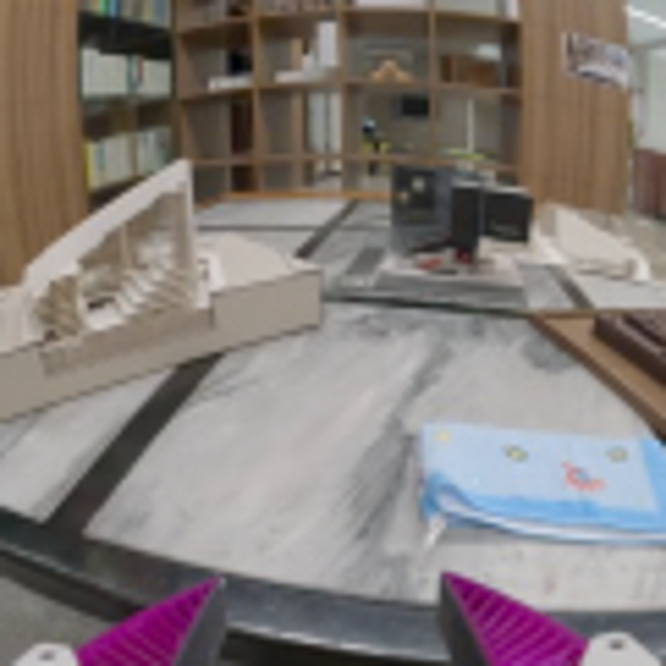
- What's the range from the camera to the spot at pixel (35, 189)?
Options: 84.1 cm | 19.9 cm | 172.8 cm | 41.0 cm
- 172.8 cm
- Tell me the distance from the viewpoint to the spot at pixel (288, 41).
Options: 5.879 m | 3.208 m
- 3.208 m
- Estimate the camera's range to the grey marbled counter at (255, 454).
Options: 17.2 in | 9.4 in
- 17.2 in
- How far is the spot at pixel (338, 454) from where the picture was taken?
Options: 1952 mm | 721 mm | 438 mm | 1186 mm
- 438 mm
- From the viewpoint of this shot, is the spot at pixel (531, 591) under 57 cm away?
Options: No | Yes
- Yes
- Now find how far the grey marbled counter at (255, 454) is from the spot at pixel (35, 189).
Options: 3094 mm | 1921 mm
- 1921 mm
